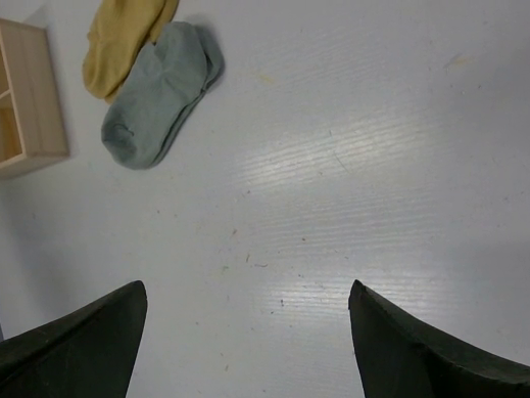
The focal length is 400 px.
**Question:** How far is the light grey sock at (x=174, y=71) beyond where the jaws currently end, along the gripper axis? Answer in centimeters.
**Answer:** Around 27cm

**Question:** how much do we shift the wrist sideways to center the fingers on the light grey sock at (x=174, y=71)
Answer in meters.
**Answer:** Left: 0.07m

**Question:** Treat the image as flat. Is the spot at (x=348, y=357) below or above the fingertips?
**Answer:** Below

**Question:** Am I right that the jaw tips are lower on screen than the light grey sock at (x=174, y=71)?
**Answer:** Yes

